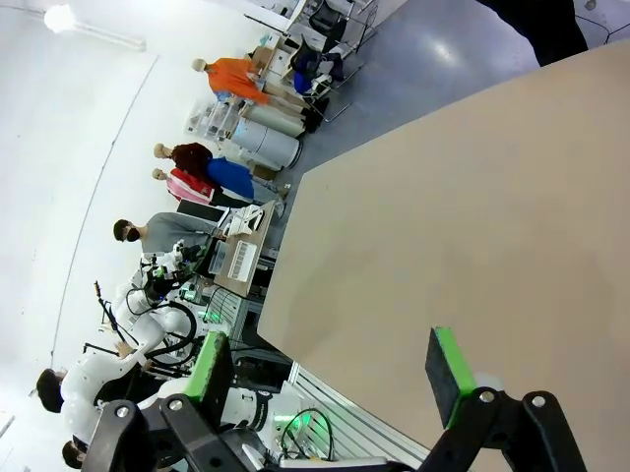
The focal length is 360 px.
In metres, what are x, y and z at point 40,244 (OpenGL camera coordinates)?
(-3.203, -0.023, -3.263)

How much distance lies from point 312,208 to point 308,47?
3.182 meters

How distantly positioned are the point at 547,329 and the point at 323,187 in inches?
32.44

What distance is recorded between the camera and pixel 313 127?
423.6 cm

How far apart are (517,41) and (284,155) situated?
3125mm

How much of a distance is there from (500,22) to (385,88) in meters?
1.282

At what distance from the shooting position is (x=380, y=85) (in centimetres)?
300.7

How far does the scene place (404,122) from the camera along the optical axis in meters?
2.454

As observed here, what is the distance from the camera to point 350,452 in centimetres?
76.3

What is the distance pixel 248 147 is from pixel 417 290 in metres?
3.931

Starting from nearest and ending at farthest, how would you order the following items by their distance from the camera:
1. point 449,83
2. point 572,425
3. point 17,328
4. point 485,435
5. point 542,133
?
point 485,435 < point 572,425 < point 542,133 < point 449,83 < point 17,328

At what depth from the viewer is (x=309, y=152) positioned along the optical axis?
13.481 feet

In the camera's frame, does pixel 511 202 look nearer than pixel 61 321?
Yes

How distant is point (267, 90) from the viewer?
3.844 meters

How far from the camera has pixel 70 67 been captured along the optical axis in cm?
332.7

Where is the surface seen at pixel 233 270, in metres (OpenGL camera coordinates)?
(-0.517, -0.179, -2.187)

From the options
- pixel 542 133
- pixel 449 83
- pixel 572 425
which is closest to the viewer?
pixel 572 425

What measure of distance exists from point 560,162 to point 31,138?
481.3 cm

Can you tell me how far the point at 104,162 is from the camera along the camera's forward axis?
3597mm

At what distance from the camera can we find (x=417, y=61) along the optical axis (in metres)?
2.533

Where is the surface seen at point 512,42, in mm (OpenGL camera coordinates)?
(1135, 1157, -1609)

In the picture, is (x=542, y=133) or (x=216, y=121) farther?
(x=216, y=121)

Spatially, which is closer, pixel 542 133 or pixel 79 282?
pixel 542 133
